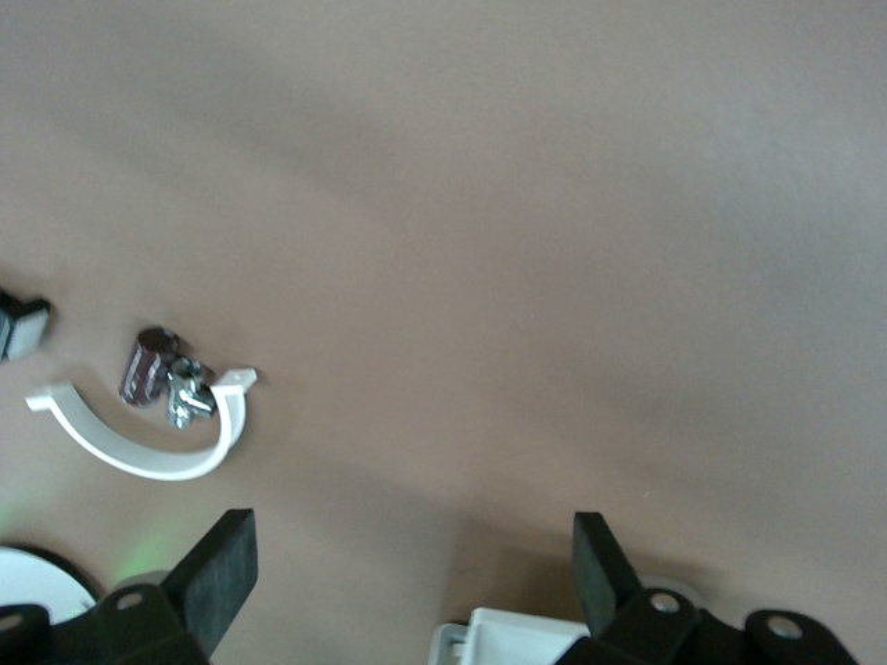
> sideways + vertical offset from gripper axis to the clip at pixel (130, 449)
The gripper should go 26.9 cm left and 6.2 cm down.
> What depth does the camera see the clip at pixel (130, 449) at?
Maybe 46.8 cm.
